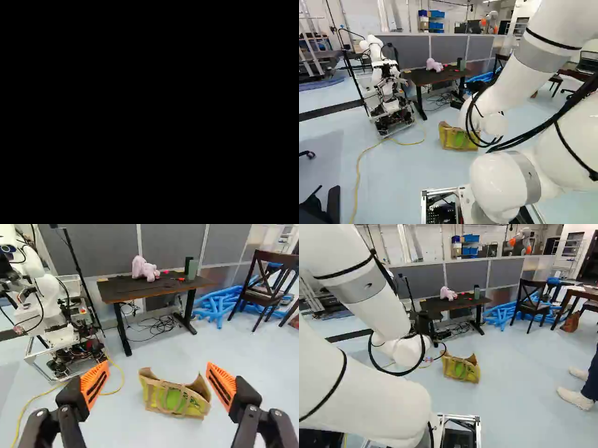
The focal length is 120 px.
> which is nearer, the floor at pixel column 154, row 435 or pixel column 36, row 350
The floor at pixel column 154, row 435.
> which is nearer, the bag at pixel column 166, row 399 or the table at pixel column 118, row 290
The bag.
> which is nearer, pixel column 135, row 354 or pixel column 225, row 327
Pixel column 135, row 354.
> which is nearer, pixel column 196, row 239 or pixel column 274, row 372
Pixel column 274, row 372.
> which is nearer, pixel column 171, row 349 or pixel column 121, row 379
Pixel column 121, row 379.
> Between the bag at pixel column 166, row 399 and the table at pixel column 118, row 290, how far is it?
0.88 metres.
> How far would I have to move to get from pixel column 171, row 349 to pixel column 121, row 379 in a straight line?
0.63 metres.
